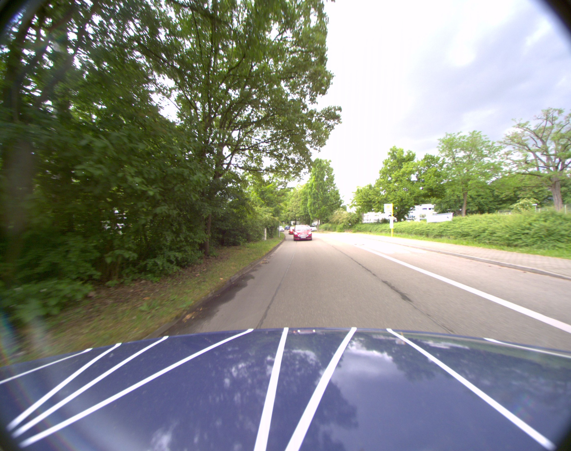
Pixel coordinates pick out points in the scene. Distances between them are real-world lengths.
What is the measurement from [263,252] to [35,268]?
329 inches

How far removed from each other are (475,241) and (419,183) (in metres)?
17.3

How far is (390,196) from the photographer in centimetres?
2481

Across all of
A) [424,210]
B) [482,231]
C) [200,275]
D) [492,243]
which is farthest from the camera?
[424,210]

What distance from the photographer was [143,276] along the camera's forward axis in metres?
4.82

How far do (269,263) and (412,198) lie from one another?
69.6 feet

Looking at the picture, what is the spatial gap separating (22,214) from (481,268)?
37.4 feet

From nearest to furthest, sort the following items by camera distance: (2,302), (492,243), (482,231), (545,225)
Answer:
(2,302) → (545,225) → (492,243) → (482,231)

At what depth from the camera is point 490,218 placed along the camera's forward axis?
40.2ft

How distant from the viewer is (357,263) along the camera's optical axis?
8384mm

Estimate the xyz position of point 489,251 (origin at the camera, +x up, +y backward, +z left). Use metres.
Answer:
(-1.17, -9.73, -9.86)

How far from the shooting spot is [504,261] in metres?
7.55

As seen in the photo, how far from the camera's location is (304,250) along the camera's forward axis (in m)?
12.9

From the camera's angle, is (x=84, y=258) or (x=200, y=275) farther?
(x=200, y=275)

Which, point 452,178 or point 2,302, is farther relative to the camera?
point 452,178

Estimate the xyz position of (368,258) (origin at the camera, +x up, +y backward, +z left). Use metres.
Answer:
(-1.46, -9.44, -3.86)

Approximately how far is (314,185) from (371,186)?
447 inches

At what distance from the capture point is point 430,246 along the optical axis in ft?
40.3

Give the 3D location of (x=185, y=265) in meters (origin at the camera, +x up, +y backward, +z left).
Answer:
(-1.13, -6.04, 3.04)

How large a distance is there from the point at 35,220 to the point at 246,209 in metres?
8.83

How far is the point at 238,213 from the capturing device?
40.9 feet

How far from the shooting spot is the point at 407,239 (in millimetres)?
17459

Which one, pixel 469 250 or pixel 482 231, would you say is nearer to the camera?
pixel 469 250
